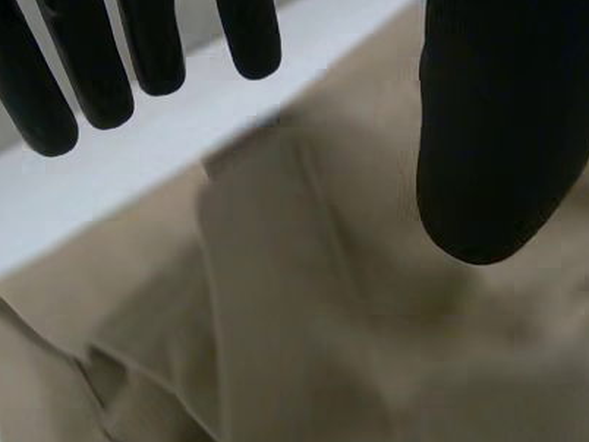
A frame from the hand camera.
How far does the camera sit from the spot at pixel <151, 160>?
Around 469 millimetres
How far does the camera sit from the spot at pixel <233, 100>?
Around 518 millimetres
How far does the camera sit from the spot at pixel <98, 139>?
Around 515 millimetres
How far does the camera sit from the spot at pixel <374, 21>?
Around 574 millimetres
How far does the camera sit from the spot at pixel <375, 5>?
Around 603 millimetres
